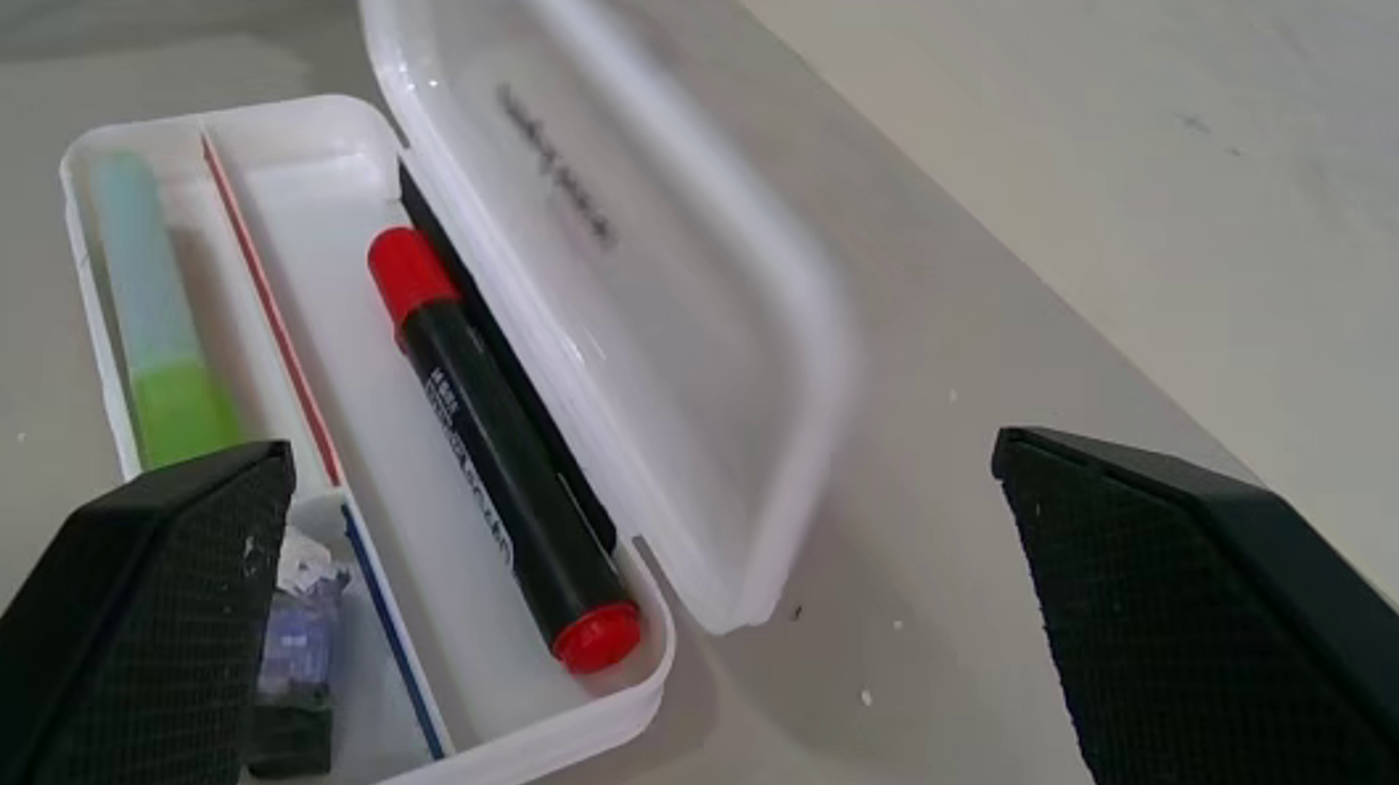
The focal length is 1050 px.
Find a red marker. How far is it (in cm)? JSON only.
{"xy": [585, 614], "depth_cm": 18.8}
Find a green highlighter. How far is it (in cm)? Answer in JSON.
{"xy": [181, 408], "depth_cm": 20.5}
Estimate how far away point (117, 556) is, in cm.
7.1
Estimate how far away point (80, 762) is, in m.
0.060
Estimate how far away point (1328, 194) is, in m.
0.364
